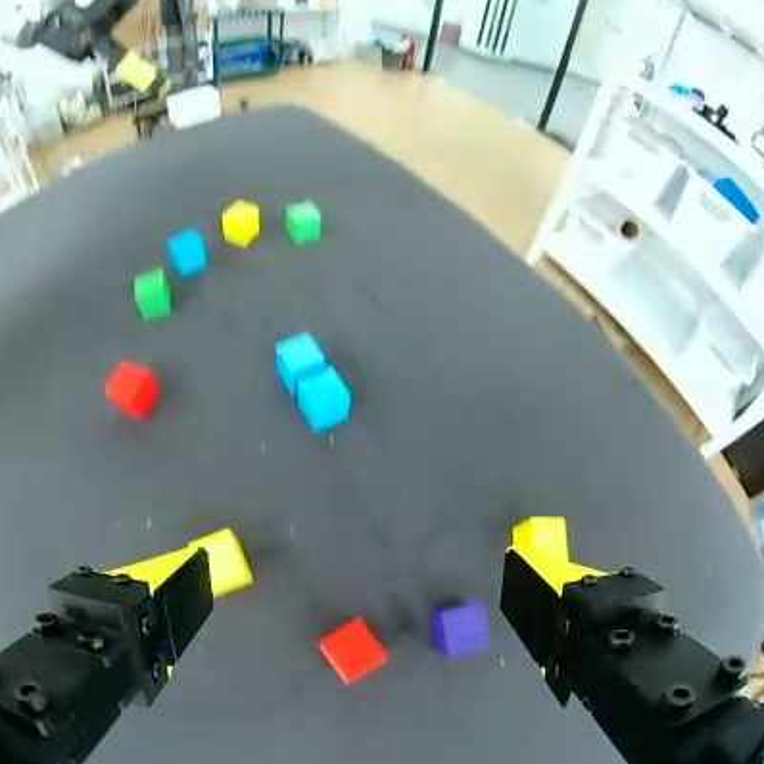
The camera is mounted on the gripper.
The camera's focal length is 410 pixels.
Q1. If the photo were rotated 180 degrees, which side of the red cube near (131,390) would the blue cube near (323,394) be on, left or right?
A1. Left.

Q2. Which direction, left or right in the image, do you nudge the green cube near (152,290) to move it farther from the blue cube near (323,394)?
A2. Left.

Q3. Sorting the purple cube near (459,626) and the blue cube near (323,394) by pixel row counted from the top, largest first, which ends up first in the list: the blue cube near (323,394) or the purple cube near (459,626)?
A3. The purple cube.

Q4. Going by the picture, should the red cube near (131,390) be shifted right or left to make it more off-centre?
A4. Left.

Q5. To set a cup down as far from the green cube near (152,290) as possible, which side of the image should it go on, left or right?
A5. Right.

